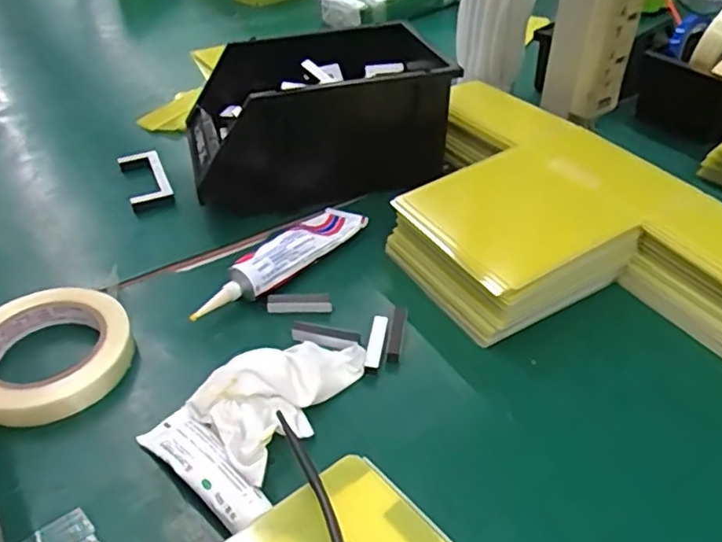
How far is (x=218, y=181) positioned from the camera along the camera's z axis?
22.88 inches

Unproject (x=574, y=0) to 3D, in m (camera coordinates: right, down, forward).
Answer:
(0.210, -0.266, 0.614)

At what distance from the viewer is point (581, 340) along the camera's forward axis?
1.569 ft

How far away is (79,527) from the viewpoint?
1.165ft

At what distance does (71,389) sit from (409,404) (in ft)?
0.755

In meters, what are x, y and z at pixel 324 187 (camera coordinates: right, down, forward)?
(-0.037, -0.084, 0.625)

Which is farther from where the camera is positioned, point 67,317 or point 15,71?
point 15,71

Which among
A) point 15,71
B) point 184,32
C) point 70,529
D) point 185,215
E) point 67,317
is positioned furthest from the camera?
point 184,32

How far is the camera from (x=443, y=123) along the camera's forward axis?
594mm

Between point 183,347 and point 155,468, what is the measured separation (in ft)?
0.349

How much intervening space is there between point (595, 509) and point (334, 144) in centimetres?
38.0

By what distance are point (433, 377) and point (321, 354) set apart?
0.276 feet

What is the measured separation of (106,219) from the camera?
0.580 metres

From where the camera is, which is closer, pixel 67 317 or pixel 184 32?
pixel 67 317

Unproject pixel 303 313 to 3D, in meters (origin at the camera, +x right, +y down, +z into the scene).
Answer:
(-0.046, 0.034, 0.493)

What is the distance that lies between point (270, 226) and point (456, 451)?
28.0cm

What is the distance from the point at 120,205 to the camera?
0.599 m

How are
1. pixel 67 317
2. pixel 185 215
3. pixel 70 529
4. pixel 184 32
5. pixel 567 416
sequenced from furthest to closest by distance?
pixel 184 32, pixel 185 215, pixel 67 317, pixel 567 416, pixel 70 529

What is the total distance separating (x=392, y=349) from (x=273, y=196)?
233mm

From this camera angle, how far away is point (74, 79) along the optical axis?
946 mm

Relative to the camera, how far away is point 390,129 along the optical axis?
59.2 centimetres

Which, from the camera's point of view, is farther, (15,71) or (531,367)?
(15,71)

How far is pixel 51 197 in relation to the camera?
0.611 meters
